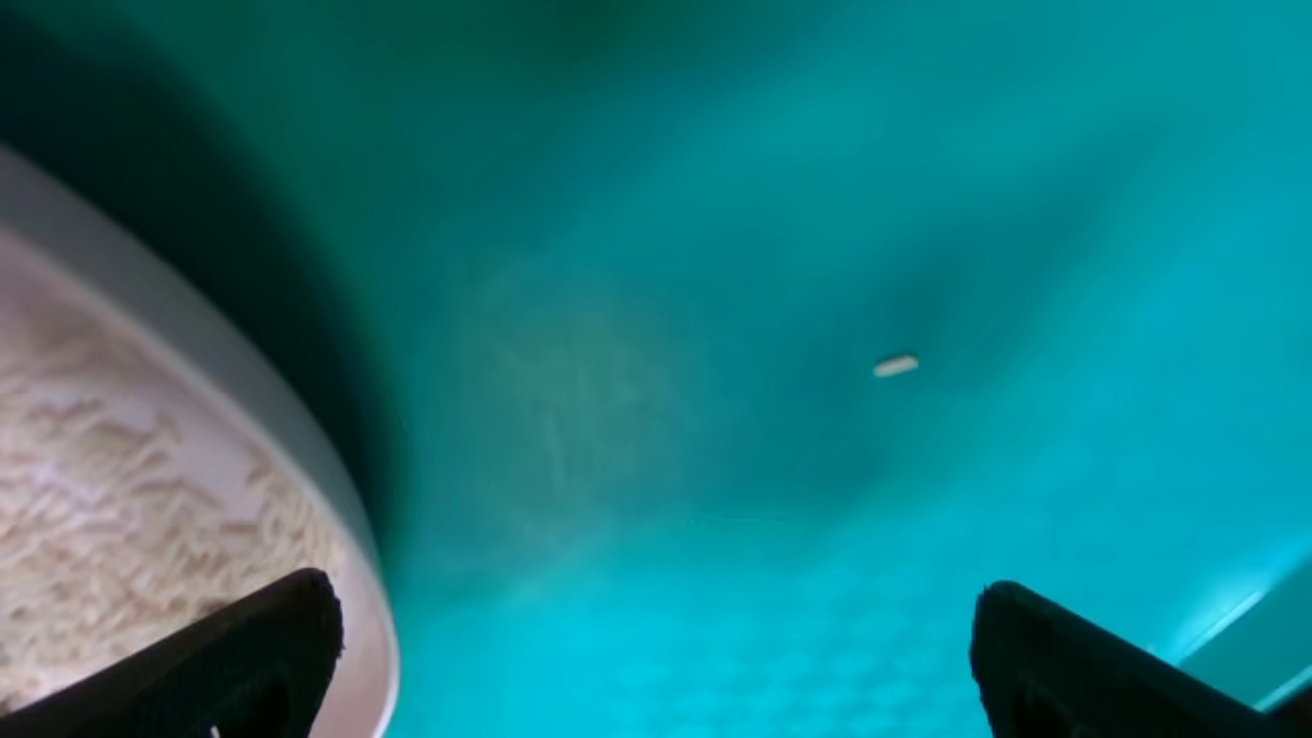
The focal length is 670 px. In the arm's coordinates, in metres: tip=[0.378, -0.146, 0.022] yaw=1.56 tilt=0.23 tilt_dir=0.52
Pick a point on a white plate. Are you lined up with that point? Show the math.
White plate: pixel (89, 288)
Spot straight below the gripper: (638, 482)
Offset right in the image ≈ -0.062 m
Offset up in the image ≈ 0.045 m
Image right, in the arm's axes = (cos(yaw), sin(yaw)) = (cos(1.56), sin(1.56)) = (0.011, 1.000)
Image up, in the arm's axes = (-sin(yaw), cos(yaw)) = (-1.000, 0.011)
Move = offset right × image right + offset up × image up = -0.062 × (0.011, 1.000) + 0.045 × (-1.000, 0.011) = (-0.046, -0.062) m
Target = tip + move = (0.378, -0.146) + (-0.046, -0.062) = (0.332, -0.208) m
Distance to move = √((-0.046)² + (-0.062)²) = 0.077 m
Lined up (within 0.02 m)? 0.077 ≥ 0.02, so no
